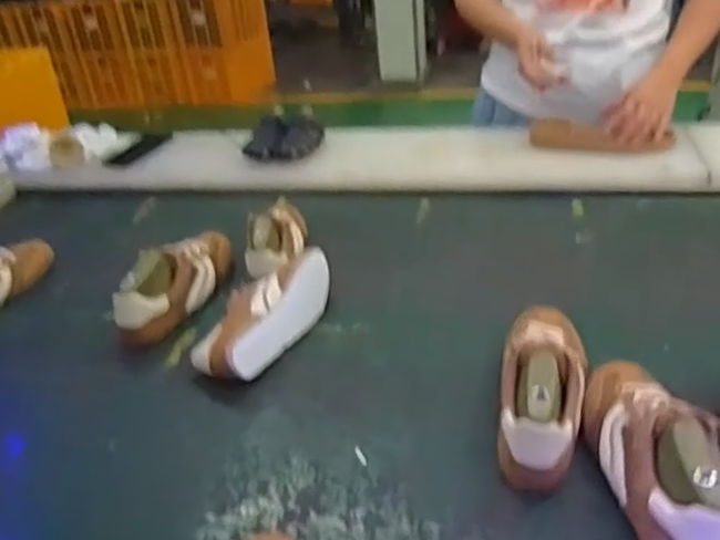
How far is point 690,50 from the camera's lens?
127.0 centimetres

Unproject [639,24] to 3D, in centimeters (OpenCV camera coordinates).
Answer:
(53.9, -47.3, 132.4)

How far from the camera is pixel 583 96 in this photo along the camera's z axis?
52.77 inches

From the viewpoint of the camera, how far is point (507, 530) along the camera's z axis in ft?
2.053

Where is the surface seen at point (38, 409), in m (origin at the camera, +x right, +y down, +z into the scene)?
(-0.380, 0.165, 0.810)

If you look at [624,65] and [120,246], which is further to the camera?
[624,65]

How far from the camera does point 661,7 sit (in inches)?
53.18

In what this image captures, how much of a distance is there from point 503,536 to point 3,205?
1.216m

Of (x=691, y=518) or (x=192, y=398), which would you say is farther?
(x=192, y=398)

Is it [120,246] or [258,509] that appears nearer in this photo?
[258,509]

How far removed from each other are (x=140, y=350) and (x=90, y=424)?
130 mm

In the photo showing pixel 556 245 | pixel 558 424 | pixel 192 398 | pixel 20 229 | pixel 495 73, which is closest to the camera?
pixel 558 424

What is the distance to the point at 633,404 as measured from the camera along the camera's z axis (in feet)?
2.174

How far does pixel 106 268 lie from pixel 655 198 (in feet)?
3.065

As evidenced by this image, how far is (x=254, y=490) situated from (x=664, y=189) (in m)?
0.874

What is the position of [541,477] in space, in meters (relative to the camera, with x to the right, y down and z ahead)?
(0.171, 0.196, 0.649)

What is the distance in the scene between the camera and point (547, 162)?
1.286 m

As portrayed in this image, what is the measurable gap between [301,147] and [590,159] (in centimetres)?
54.6

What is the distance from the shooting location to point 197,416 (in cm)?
80.1

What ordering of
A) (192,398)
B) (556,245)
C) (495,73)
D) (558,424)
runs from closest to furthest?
(558,424) < (192,398) < (556,245) < (495,73)

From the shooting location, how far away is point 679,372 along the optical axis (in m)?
0.793

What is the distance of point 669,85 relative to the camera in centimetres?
125.8

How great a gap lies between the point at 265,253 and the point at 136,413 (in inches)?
12.05
